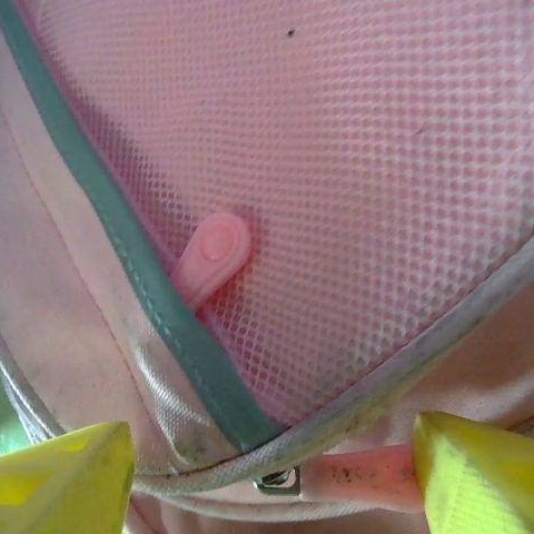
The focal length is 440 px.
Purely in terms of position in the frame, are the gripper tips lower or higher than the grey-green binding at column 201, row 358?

lower

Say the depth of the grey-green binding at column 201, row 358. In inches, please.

approx. 3.4 in

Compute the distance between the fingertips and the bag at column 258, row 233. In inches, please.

approx. 1.7 in

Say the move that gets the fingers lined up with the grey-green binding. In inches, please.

left: 0.6 in, then up: 0.8 in

